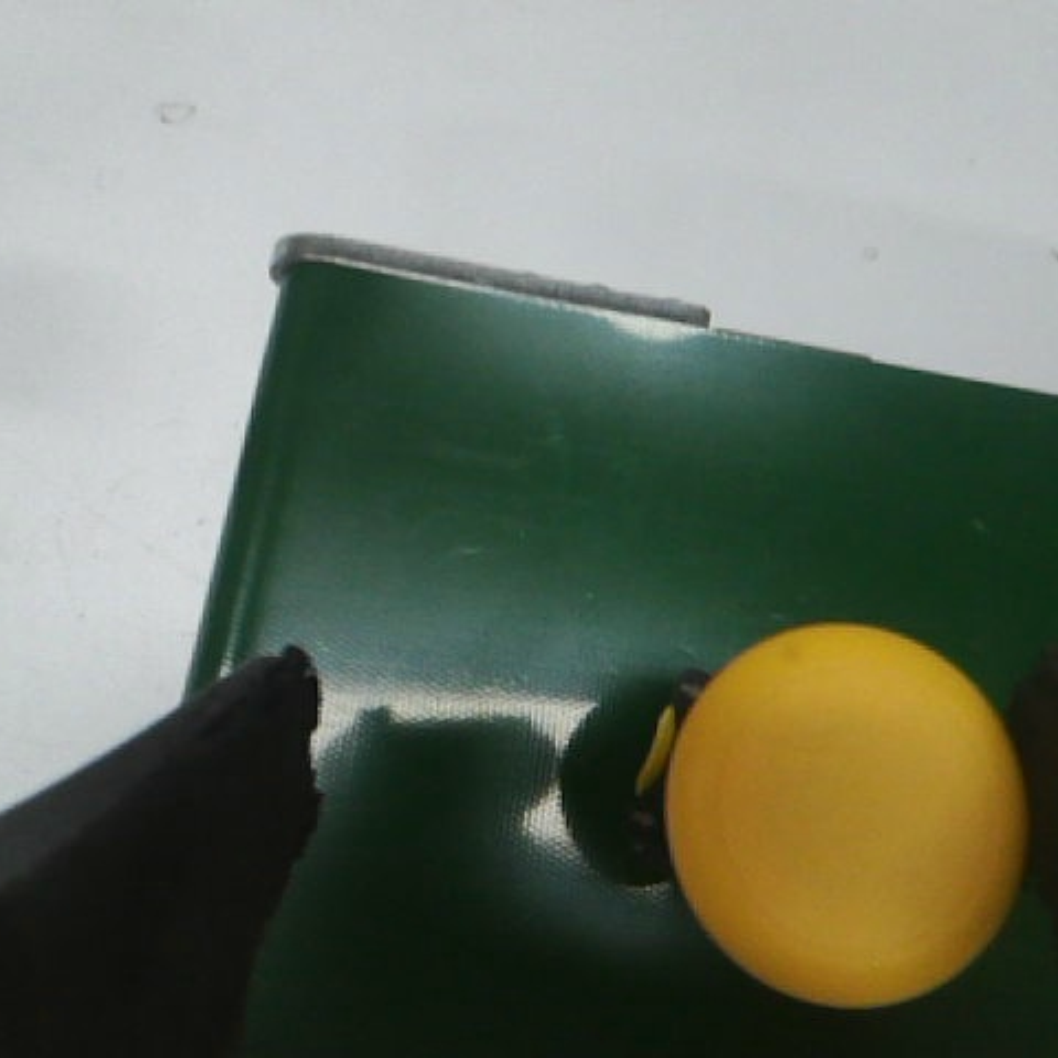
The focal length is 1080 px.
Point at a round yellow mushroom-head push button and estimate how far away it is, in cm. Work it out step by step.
Position in the image: (849, 810)
Edge pixels: (846, 624), (846, 1006)
Apparent size = 1006 - 624 = 382 px
Physical size ≈ 3.8 cm
Depth = focal length · physical size / apparent size = 1080 · 3.8 / 382 = 10.7 cm
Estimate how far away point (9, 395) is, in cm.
25.1
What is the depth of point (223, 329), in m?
0.263
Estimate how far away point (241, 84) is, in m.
0.279
